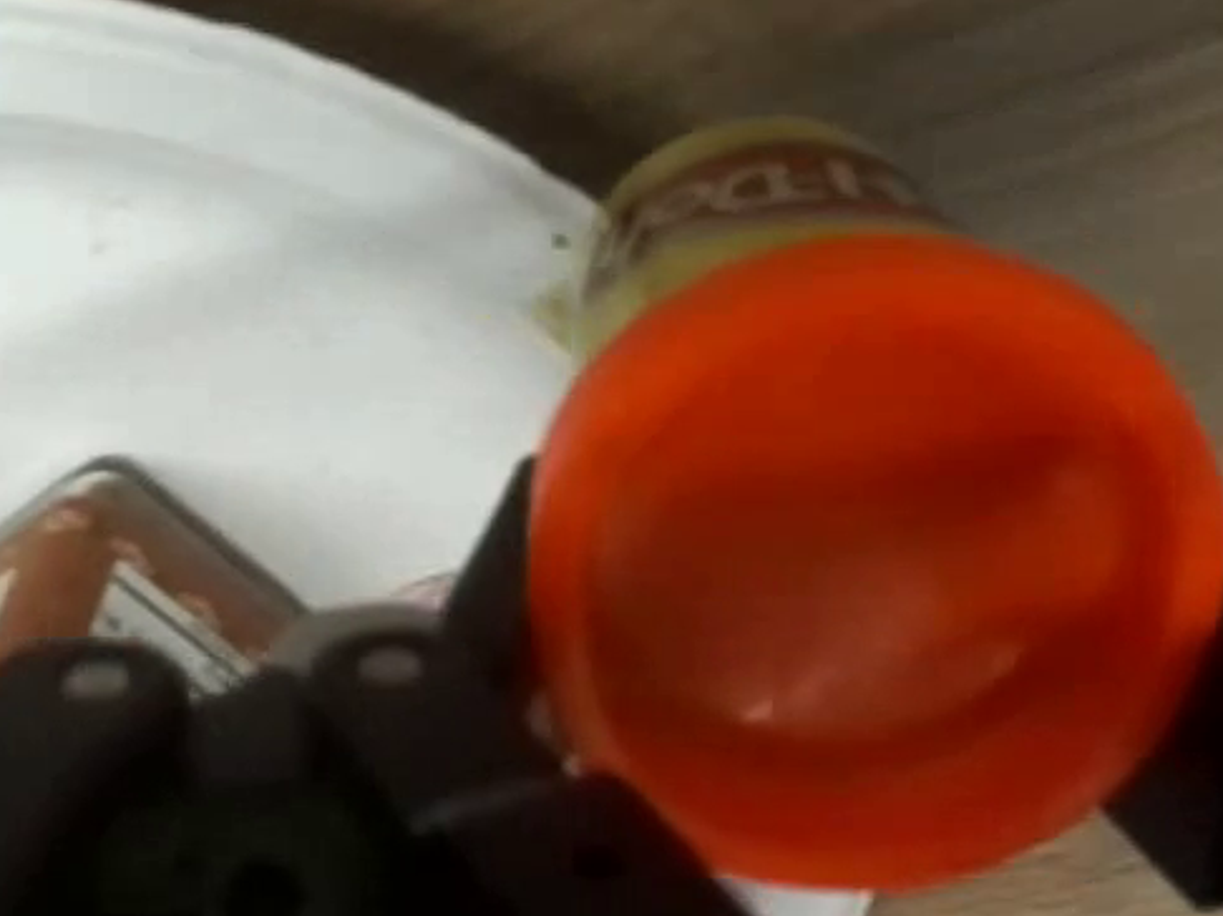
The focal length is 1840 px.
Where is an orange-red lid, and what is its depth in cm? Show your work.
Pixel: (882, 544)
Opposite edges: (577, 367), (1153, 746)
Size in the image = √((1153 - 577)² + (746 - 367)²) = 690 px
Real size ≈ 5.3 cm
Depth = focal length × real size / size in the image = 1840 × 5.3 / 690 = 14.1 cm
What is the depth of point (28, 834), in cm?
10.4
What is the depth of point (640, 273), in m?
0.157
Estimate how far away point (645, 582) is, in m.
0.144
